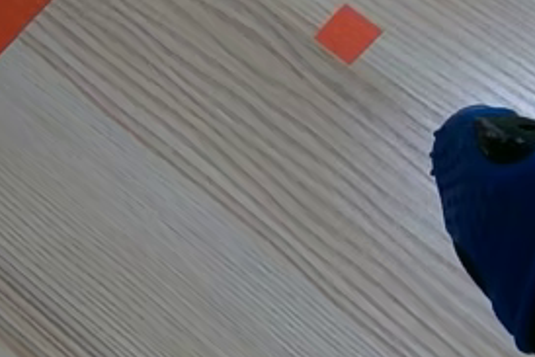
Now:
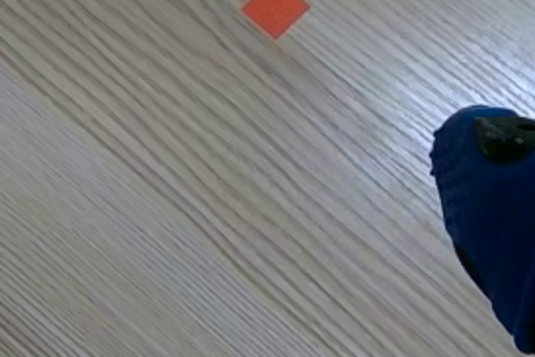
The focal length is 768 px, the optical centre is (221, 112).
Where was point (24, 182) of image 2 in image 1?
[110, 215]
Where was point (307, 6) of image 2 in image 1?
[379, 31]
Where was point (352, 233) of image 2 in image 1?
[438, 254]
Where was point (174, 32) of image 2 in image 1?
[249, 63]
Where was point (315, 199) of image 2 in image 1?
[398, 222]
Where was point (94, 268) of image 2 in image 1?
[181, 297]
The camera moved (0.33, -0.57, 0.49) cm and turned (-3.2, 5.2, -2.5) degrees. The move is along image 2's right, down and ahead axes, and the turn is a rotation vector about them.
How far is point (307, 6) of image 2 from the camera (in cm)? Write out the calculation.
Same point in image 1: (379, 31)
Lens distortion: small
With the camera's turn undone = (379, 31) rotated by (3.2, -5.2, 2.5) degrees = (313, -6)
Shift in y = -6 - 6 = -12 px
Pixels from centre = -6 - 112 = -118 px
Depth = (focal length · move down - pixels from centre · move ahead) / shift = (768 · (-0.57) - (-118) · 0.49) / (-12) = (-437.76 - (-57.82)) / (-12) = -379.94 / (-12) = 31.7 cm
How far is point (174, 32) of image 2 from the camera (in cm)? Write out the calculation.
Same point in image 1: (249, 63)
Lens distortion: small
With the camera's turn undone = (249, 63) rotated by (3.2, -5.2, 2.5) degrees = (182, 19)
Shift in y = 19 - 32 = -13 px
Pixels from centre = 19 - 112 = -93 px
Depth = (focal length · move down - pixels from centre · move ahead) / shift = (768 · (-0.57) - (-93) · 0.49) / (-13) = (-437.76 - (-45.57)) / (-13) = -392.19 / (-13) = 30.2 cm
